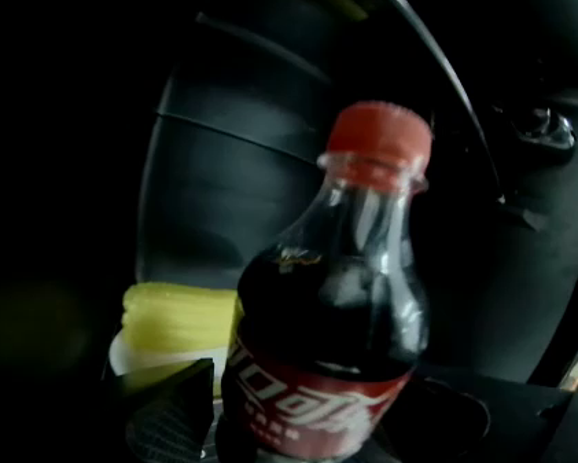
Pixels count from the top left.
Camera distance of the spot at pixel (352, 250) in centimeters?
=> Around 4.8 centimeters.
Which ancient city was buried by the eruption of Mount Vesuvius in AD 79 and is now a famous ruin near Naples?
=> Pompeii
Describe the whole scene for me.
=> A plastic bottle of dark drink with a red cap and a red label stands close to the camera. Behind it to the left is a yellow object with something white beneath it. The surroundings are dark, with large black surfaces filling the background.
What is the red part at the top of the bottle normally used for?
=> Sealing the bottle
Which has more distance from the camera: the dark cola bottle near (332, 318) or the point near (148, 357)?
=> The point near (148, 357).
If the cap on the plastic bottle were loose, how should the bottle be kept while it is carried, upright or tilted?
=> Upright
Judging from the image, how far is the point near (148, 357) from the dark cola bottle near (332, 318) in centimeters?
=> Around 14.1 centimeters.
